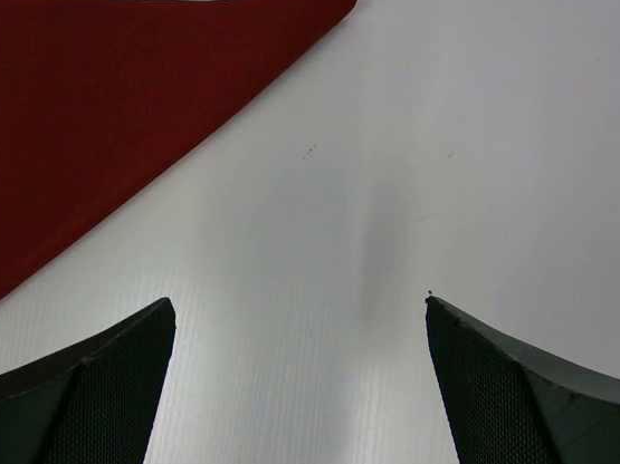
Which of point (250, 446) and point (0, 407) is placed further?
point (250, 446)

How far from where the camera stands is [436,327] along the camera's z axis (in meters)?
0.137

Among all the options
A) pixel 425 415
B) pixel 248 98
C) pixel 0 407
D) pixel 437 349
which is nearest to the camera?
pixel 0 407

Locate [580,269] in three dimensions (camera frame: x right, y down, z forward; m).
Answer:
(0.192, 0.027, 0.311)

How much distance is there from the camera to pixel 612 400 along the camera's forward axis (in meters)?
0.062

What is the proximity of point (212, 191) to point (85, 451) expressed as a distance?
0.254 metres

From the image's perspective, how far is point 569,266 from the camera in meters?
0.312

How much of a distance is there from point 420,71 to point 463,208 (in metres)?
0.110

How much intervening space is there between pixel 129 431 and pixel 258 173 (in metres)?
0.240

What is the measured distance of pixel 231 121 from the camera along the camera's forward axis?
0.335 m

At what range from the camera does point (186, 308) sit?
12.41 inches

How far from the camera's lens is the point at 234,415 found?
30.3 cm

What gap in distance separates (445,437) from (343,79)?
0.886 ft

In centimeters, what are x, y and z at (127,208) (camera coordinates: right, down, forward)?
(-13.8, -1.8, 32.7)

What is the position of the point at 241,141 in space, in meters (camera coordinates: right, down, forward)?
(-0.052, -0.069, 0.332)

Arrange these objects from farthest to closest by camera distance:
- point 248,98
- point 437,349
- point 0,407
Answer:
point 248,98
point 437,349
point 0,407

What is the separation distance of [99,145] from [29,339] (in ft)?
0.507

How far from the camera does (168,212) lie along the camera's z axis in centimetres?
32.6

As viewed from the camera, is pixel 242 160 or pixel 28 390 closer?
pixel 28 390

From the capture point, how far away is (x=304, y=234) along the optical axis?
0.321 metres

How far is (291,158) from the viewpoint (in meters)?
0.329

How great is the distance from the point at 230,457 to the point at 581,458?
0.281m

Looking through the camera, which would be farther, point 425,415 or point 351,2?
point 351,2
